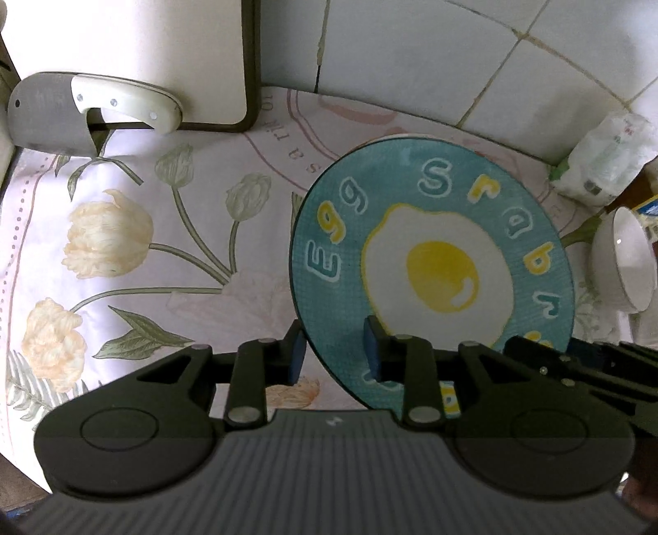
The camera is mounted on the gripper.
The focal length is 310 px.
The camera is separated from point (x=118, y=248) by 7.8 inches.
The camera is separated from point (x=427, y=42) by 7.4 inches.
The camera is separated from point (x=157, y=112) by 7.2 inches.
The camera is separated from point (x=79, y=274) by 7.3 inches.
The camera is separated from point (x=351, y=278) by 7.1 inches.
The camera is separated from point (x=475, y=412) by 2.2 inches.
